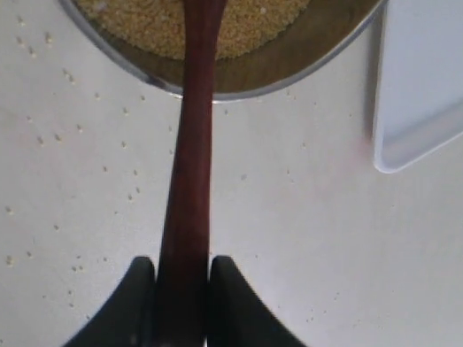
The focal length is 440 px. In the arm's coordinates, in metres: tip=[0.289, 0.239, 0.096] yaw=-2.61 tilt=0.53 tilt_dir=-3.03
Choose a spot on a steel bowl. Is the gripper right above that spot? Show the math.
Steel bowl: pixel (346, 4)
Going straight down, the gripper lands at: (70, 129)
Error right in the picture ≈ 0.092 m
Error up in the picture ≈ 0.058 m
Picture right, in the arm's axes = (cos(yaw), sin(yaw)) = (cos(-2.61), sin(-2.61)) = (-0.862, -0.507)
Picture up, in the arm's axes = (-sin(yaw), cos(yaw)) = (0.507, -0.862)
Move = error right × picture right + error up × picture up = 0.092 × (-0.862, -0.507) + 0.058 × (0.507, -0.862) = (-0.050, -0.097) m
Goal = tip + move = (0.289, 0.239) + (-0.050, -0.097) = (0.239, 0.142) m
Length of the move = √((-0.050)² + (-0.097)²) = 0.109 m
Lined up (within 0.02 m)? 0.109 ≥ 0.02, so no
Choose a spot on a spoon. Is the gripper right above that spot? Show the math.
Spoon: pixel (179, 333)
Going straight down, the gripper lands at: (70, 129)
Error right in the picture ≈ -0.009 m (as if seen from straight overhead; perspective puts the point's pixel right of the landing spot)
Error up in the picture ≈ 0.004 m
Picture right, in the arm's axes = (cos(yaw), sin(yaw)) = (cos(-2.61), sin(-2.61)) = (-0.862, -0.507)
Picture up, in the arm's axes = (-sin(yaw), cos(yaw)) = (0.507, -0.862)
Move = error right × picture right + error up × picture up = -0.009 × (-0.862, -0.507) + 0.004 × (0.507, -0.862) = (0.010, 0.001) m
Goal = tip + move = (0.289, 0.239) + (0.010, 0.001) = (0.299, 0.240) m
Length of the move = √(0.010² + 0.001²) = 0.010 m
Lined up (within 0.02 m)? 0.010 < 0.02, so yes
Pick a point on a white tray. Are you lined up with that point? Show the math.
White tray: pixel (422, 91)
Going straight down, the gripper lands at: (70, 129)
Error right in the picture ≈ 0.247 m
Error up in the picture ≈ -0.021 m (as if seen from straight overhead; perspective puts the point's pixel above the landing spot)
Picture right, in the arm's axes = (cos(yaw), sin(yaw)) = (cos(-2.61), sin(-2.61)) = (-0.862, -0.507)
Picture up, in the arm's axes = (-sin(yaw), cos(yaw)) = (0.507, -0.862)
Move = error right × picture right + error up × picture up = 0.247 × (-0.862, -0.507) + (-0.021) × (0.507, -0.862) = (-0.224, -0.107) m
Goal = tip + move = (0.289, 0.239) + (-0.224, -0.107) = (0.065, 0.132) m
Length of the move = √((-0.224)² + (-0.107)²) = 0.248 m
Lined up (within 0.02 m)? 0.248 ≥ 0.02, so no
